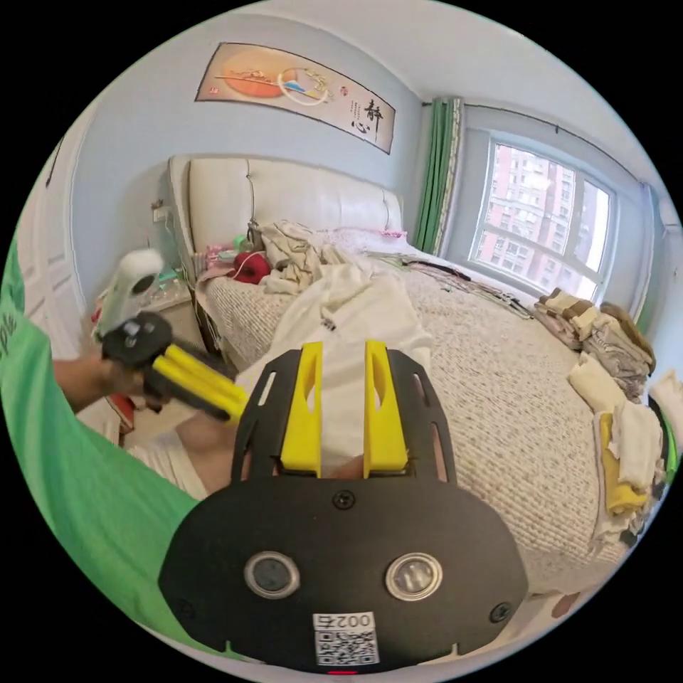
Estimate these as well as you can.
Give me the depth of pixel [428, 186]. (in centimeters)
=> The estimated depth of pixel [428, 186] from the camera is 198.3cm.
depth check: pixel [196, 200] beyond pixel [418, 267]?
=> no
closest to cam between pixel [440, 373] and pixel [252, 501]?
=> Between pixel [440, 373] and pixel [252, 501], the one more in the foreground is pixel [252, 501].
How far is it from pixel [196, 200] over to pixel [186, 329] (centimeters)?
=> A string stretched from pixel [196, 200] to pixel [186, 329] would measure 67.5cm.
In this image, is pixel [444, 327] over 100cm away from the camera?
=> no
